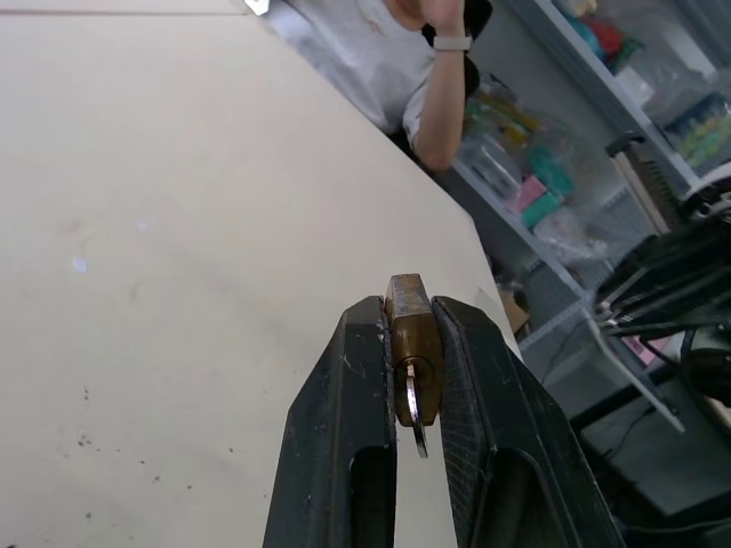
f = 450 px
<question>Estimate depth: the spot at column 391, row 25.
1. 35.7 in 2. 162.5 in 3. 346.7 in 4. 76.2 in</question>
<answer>1. 35.7 in</answer>
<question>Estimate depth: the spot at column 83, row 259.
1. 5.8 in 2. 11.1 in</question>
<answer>1. 5.8 in</answer>
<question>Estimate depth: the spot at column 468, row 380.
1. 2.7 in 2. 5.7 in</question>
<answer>1. 2.7 in</answer>
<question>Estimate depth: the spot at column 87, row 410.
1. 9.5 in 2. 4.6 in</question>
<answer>2. 4.6 in</answer>
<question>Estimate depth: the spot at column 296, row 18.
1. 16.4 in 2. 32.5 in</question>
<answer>2. 32.5 in</answer>
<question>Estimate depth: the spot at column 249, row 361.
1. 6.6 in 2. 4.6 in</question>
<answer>1. 6.6 in</answer>
